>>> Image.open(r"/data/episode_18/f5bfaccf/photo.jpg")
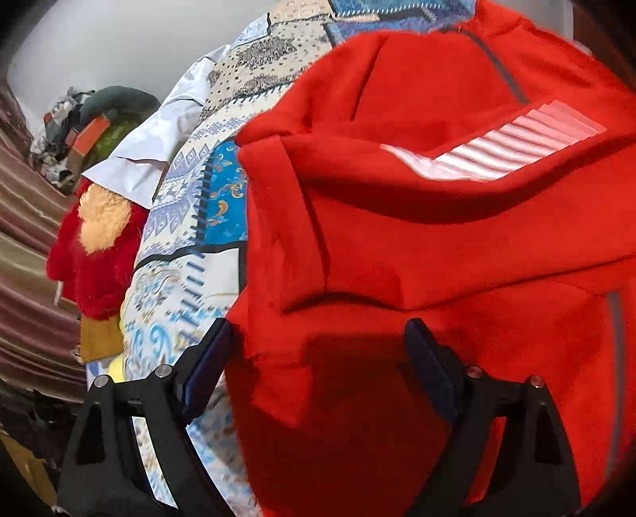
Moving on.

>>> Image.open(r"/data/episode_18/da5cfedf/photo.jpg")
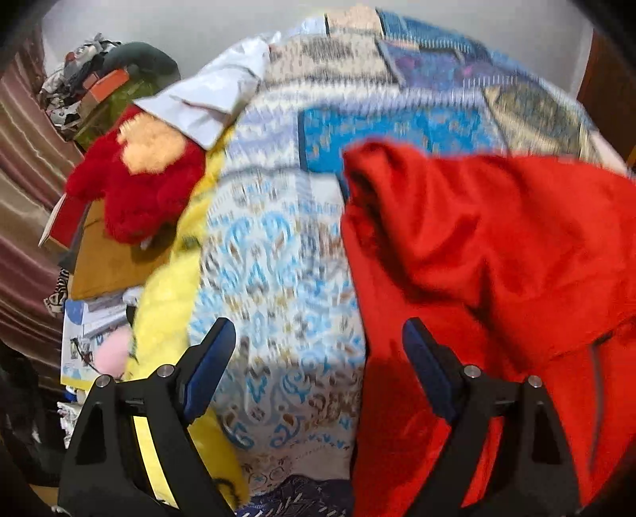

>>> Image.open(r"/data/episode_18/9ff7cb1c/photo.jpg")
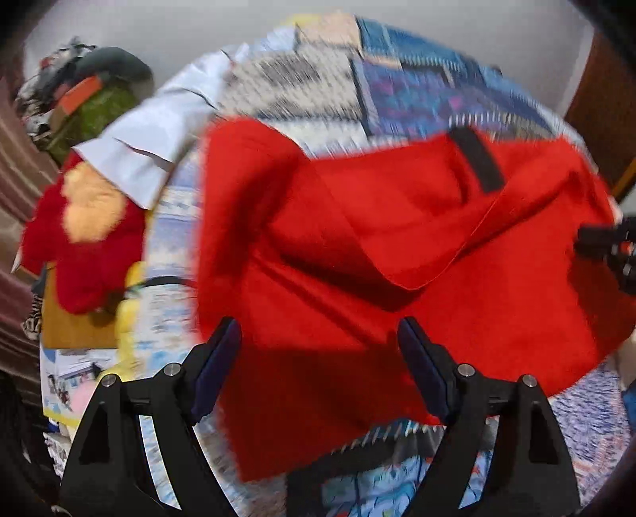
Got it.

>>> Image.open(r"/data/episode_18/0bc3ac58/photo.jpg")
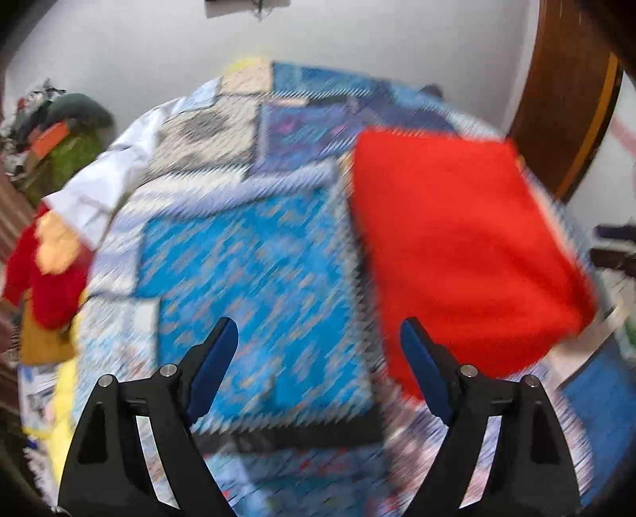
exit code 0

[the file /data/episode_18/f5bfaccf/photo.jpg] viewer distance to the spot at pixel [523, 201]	11 cm
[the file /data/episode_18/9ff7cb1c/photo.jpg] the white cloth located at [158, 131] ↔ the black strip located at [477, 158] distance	42 cm
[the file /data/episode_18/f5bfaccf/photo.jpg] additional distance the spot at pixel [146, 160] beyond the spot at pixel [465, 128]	15 cm
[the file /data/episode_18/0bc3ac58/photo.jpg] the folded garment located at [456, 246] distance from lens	16 cm
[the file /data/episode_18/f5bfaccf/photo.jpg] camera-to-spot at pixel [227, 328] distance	10 cm
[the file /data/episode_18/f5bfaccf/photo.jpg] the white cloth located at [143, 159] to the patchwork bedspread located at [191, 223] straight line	25 cm
